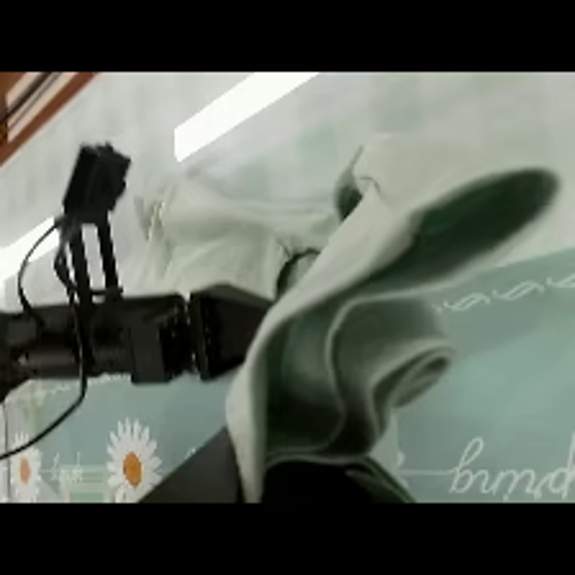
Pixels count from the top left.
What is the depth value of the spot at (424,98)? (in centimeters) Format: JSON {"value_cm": 41.7}
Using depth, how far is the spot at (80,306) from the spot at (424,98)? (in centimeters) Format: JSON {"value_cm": 29.0}
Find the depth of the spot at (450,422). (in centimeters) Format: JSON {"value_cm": 39.2}
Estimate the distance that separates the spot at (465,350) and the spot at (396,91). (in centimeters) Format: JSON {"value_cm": 19.7}
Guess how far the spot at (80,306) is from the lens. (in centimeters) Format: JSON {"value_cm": 43.8}
